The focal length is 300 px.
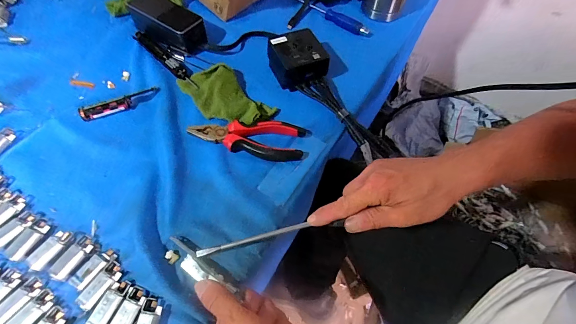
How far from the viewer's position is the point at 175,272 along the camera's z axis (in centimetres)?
32.2

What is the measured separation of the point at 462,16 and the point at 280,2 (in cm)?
51.4

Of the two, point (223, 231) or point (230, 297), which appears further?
point (223, 231)

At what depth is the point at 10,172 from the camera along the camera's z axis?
375mm

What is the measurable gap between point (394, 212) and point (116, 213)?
316 mm

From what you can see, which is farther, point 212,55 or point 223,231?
point 212,55

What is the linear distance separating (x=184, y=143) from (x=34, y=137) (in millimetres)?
202

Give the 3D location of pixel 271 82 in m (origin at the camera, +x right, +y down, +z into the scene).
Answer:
(-0.026, -0.130, 0.482)

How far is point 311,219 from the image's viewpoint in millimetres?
320

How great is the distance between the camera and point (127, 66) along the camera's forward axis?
0.47 meters

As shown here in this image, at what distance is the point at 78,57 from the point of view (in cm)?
48.6

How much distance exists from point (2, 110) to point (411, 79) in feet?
3.08

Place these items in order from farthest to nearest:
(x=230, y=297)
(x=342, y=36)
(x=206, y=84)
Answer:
(x=342, y=36) → (x=206, y=84) → (x=230, y=297)

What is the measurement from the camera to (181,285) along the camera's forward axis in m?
0.31

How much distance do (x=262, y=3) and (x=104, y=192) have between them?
449mm

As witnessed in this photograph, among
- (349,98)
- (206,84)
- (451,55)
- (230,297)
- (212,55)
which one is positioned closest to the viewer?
(230,297)

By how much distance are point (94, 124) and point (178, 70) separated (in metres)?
0.14

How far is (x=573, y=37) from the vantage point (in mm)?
685

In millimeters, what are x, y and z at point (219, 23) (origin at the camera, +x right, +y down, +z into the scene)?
(-124, -250, 535)

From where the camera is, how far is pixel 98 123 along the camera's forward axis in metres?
0.42

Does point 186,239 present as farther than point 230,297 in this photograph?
Yes

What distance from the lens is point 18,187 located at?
367mm

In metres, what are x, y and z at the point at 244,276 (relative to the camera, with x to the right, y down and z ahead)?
(-0.047, 0.126, 0.325)
